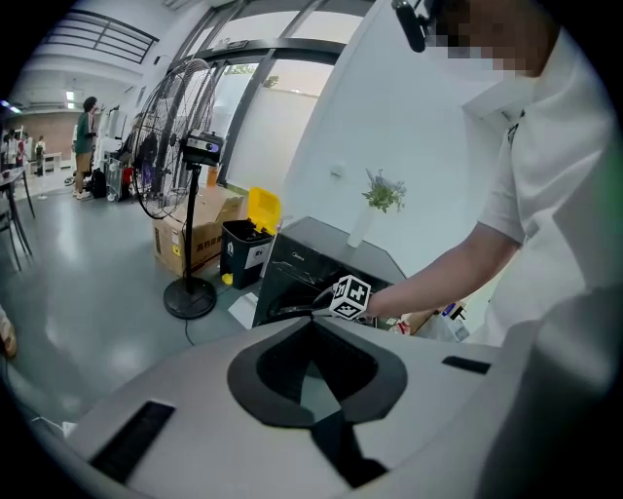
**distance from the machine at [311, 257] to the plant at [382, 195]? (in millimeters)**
411 millimeters

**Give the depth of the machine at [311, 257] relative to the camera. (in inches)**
20.1 inches

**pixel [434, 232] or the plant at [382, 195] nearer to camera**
the plant at [382, 195]

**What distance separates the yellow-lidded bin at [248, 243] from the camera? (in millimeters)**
1027 millimeters

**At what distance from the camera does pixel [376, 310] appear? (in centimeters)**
32.7 centimeters

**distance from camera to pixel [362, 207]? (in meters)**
1.114 meters

